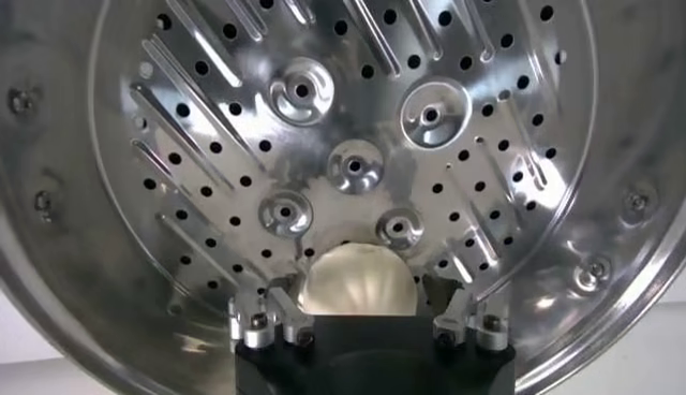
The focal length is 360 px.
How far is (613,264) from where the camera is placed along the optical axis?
0.615 feet

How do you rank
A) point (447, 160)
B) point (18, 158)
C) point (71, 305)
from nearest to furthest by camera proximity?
point (18, 158) < point (71, 305) < point (447, 160)

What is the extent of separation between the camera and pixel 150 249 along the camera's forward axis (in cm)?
22.1

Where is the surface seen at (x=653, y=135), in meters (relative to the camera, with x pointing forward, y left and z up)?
(0.170, -0.148, 0.032)

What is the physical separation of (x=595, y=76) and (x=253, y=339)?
0.704 ft

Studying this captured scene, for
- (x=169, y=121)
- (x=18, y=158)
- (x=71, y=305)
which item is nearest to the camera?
(x=18, y=158)

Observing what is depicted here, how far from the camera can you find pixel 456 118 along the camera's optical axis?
19.7cm

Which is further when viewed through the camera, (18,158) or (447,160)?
(447,160)

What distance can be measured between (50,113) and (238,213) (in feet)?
0.33

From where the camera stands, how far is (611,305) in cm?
18.5

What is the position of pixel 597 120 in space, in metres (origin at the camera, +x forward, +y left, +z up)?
(0.196, -0.140, 0.045)

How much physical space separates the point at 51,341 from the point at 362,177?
16.6 centimetres

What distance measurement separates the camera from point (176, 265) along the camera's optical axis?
0.23m

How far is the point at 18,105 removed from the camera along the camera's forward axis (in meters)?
0.13

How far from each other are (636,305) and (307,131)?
194mm

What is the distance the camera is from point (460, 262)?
24.0 cm

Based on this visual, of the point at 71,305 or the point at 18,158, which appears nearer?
the point at 18,158

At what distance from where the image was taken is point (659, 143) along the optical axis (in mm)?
167

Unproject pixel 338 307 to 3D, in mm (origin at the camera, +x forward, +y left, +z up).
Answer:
(228, 6, -68)

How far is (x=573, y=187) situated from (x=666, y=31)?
9.1cm

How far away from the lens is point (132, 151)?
0.635 feet

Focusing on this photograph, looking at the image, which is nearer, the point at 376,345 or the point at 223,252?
the point at 376,345

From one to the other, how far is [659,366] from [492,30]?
0.48 metres
